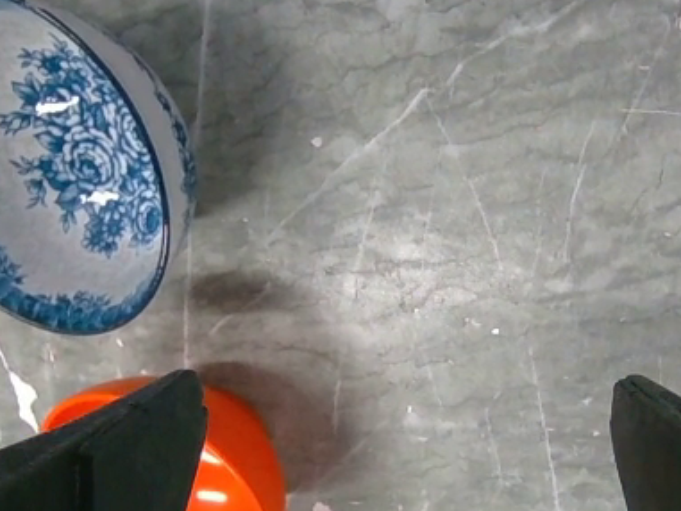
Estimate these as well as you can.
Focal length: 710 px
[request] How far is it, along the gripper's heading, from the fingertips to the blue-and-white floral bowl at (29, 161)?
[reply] 5.4 in.
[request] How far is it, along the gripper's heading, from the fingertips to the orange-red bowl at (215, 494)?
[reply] 2.3 in.
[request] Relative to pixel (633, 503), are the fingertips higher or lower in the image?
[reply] Higher.
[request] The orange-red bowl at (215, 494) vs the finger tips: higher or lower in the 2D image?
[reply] Lower.
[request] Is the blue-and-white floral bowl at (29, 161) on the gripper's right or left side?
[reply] Left.
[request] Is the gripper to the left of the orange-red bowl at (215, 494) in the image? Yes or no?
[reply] No.
